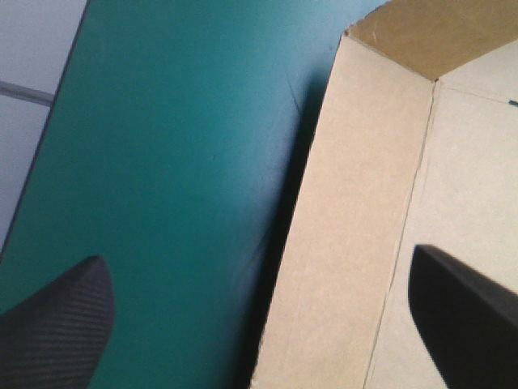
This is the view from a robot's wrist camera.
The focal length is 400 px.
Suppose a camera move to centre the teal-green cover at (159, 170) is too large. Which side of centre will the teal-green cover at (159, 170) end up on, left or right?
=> right
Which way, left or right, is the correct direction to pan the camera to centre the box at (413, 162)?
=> right
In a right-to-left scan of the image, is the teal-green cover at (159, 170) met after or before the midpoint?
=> after
